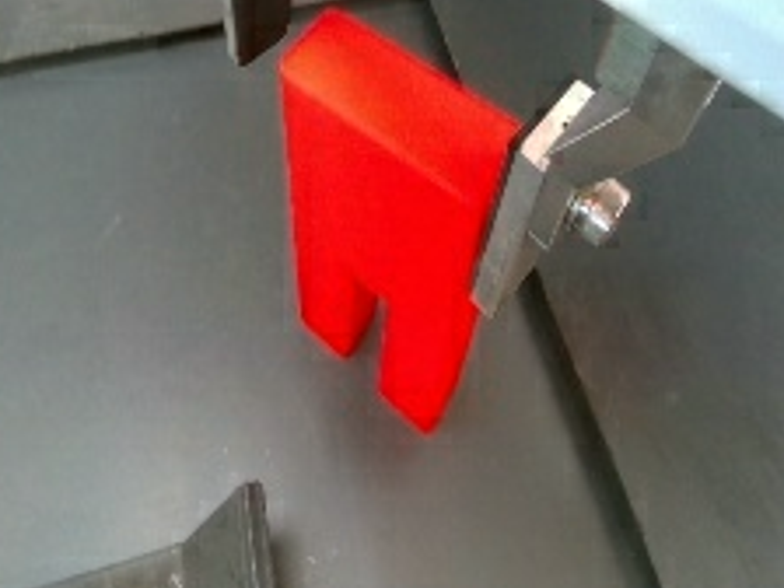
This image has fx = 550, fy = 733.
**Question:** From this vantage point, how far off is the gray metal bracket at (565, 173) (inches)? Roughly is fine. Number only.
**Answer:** 4

